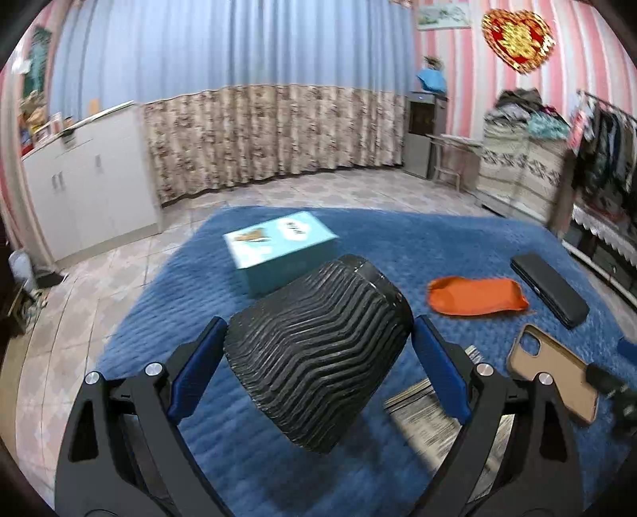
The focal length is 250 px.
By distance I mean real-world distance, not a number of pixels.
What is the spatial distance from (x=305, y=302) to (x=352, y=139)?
280.8 cm

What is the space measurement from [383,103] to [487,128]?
127.6cm

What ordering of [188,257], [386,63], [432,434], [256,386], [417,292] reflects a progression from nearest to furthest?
[256,386]
[432,434]
[417,292]
[188,257]
[386,63]

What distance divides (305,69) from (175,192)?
67.01 inches

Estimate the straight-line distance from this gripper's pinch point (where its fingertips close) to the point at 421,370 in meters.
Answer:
0.122

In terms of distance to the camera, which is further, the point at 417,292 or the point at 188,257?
the point at 188,257

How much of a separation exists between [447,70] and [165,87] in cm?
296.9

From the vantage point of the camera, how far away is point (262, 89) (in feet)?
5.973

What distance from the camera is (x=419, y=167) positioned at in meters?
2.619

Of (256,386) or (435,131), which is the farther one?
(435,131)

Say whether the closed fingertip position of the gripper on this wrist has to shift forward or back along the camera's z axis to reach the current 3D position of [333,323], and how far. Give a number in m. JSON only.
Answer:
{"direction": "back", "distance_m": 0.041}

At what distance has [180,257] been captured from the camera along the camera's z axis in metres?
0.317

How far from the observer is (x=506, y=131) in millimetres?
1400

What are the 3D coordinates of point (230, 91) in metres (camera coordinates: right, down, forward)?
(-0.758, -1.397, 1.694)

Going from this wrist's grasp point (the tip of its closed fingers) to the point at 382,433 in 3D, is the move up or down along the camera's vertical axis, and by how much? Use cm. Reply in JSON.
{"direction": "down", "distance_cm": 9.4}

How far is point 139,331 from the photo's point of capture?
0.202 m

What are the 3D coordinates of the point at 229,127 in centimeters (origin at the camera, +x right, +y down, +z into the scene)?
(-78.2, -110.8, 187.4)

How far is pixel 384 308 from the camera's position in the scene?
0.094m

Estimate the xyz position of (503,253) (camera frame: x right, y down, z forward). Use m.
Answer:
(0.298, 0.001, 0.316)

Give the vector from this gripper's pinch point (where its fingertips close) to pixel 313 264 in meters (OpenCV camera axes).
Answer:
(-0.005, -0.022, 0.149)

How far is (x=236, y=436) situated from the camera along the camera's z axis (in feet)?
0.437

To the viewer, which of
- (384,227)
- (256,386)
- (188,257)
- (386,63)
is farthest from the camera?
(386,63)

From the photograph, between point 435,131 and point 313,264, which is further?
point 435,131

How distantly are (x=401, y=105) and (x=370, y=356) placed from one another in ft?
10.468

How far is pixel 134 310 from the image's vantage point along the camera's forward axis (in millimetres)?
227

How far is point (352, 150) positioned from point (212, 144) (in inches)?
60.81

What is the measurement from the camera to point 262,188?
7.177 feet
